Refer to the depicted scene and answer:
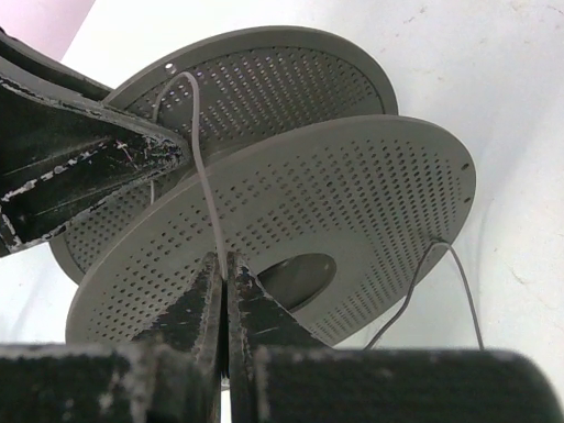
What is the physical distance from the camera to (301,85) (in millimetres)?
218

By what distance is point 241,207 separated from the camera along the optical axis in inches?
6.56

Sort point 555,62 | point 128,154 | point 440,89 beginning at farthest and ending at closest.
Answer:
point 440,89, point 555,62, point 128,154

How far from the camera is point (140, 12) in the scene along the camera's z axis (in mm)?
583

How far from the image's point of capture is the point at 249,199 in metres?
0.166

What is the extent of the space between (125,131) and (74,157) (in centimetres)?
2.3

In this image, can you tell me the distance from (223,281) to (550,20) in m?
0.319

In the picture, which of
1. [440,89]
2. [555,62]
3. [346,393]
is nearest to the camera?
[346,393]

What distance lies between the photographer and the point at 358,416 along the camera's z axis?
0.033 metres

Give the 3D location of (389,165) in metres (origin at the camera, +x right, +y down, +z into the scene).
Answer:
(0.041, -0.018, 0.188)

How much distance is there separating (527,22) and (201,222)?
291 millimetres

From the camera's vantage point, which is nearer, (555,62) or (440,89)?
(555,62)

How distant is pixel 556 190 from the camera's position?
287 millimetres

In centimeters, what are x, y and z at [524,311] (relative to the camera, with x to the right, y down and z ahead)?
(12.9, 5.4, 26.9)

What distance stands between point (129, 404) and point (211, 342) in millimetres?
50

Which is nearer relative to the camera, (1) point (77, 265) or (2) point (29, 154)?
(2) point (29, 154)

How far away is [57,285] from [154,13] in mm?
346

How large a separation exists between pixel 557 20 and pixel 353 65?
0.615ft

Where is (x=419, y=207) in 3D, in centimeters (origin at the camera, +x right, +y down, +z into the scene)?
(5.9, -0.2, 21.5)

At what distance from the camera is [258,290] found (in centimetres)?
11.0

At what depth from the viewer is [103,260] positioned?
153mm

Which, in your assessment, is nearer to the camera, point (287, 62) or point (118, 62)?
point (287, 62)

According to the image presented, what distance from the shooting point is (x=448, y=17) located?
369 mm
